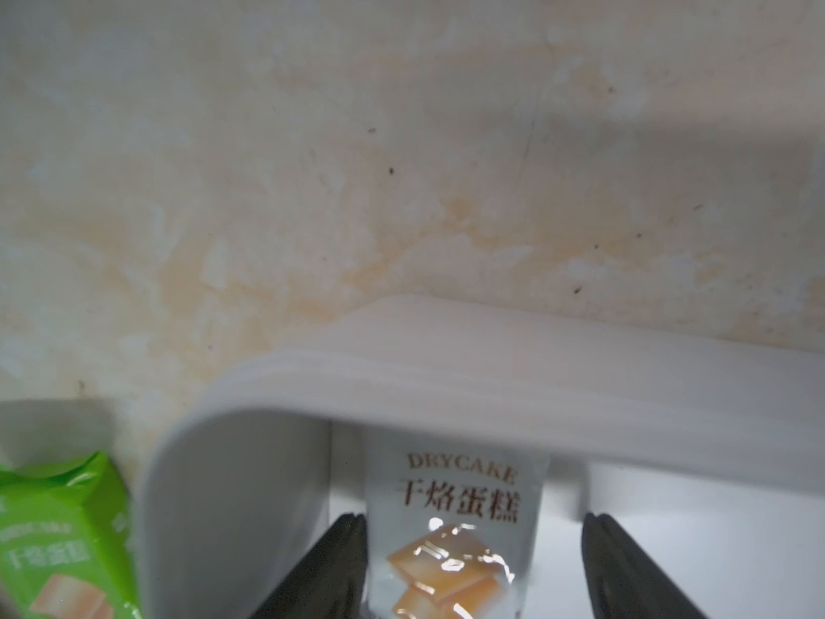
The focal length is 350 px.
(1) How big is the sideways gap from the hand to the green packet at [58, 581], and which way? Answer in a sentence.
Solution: The lateral offset of the green packet at [58, 581] from the gripper fingertips is 127 mm to the left.
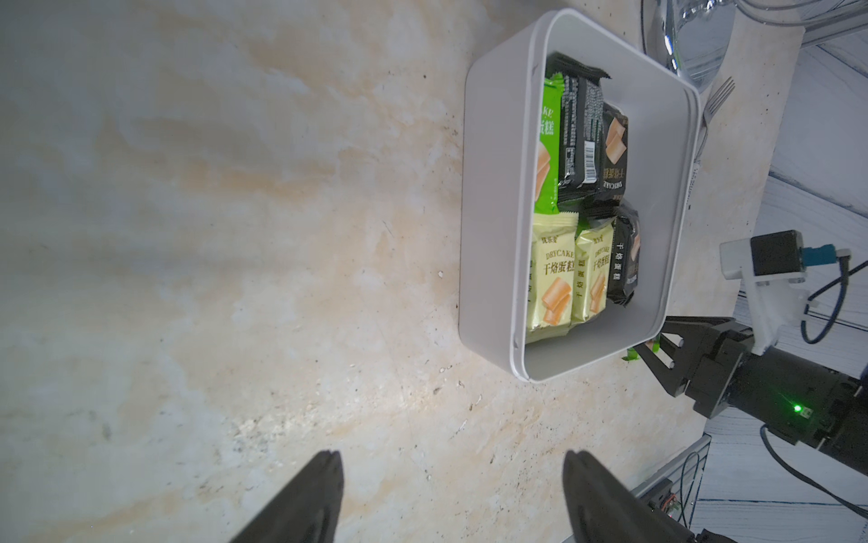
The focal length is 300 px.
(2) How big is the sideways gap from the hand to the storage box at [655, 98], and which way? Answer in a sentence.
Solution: The lateral offset of the storage box at [655, 98] from the gripper fingertips is 165 mm to the right.
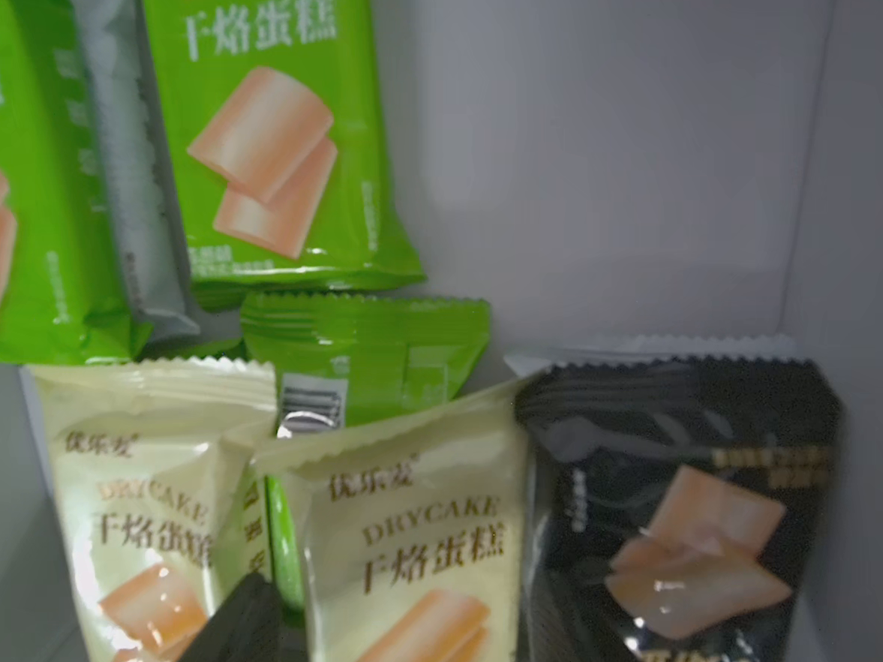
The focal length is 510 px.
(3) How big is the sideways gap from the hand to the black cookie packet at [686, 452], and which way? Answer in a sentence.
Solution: The lateral offset of the black cookie packet at [686, 452] from the gripper fingertips is 45 mm to the right.
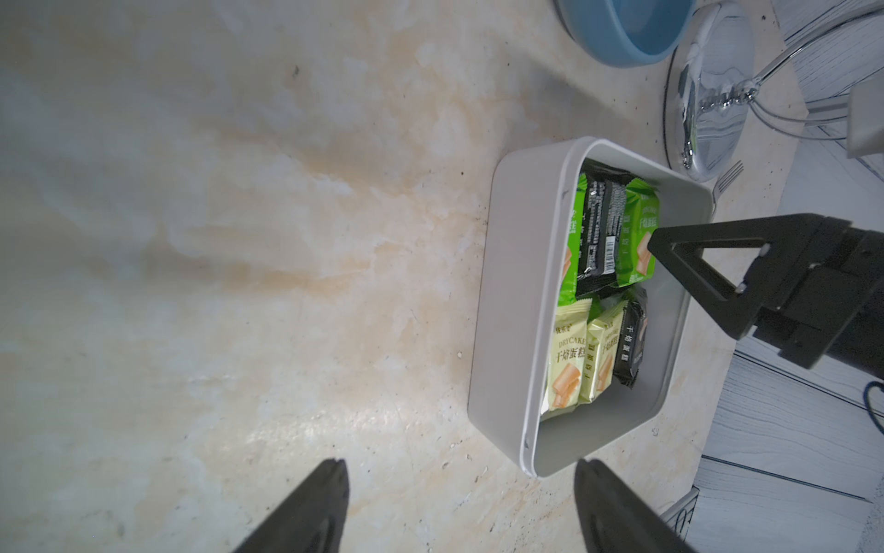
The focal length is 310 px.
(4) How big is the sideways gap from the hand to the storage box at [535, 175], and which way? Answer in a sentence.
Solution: The lateral offset of the storage box at [535, 175] from the gripper fingertips is 47 mm to the right.
